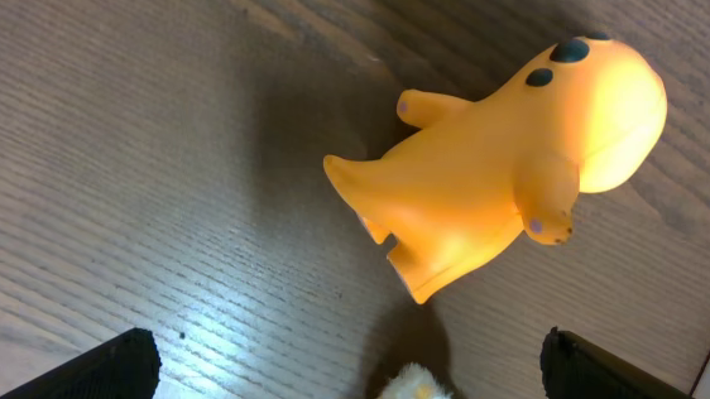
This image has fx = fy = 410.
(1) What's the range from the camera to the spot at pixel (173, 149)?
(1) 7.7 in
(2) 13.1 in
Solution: 1
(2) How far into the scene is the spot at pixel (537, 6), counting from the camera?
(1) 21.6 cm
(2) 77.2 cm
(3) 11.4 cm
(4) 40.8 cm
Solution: 1
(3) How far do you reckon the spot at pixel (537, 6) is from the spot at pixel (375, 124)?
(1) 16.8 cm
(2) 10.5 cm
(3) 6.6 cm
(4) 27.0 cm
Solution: 2
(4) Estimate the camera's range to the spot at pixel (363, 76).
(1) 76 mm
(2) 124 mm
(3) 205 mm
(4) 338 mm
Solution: 3
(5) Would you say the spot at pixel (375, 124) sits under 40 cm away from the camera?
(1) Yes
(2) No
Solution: 1
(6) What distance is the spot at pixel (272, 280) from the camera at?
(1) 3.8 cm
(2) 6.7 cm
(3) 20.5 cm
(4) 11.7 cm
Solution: 3
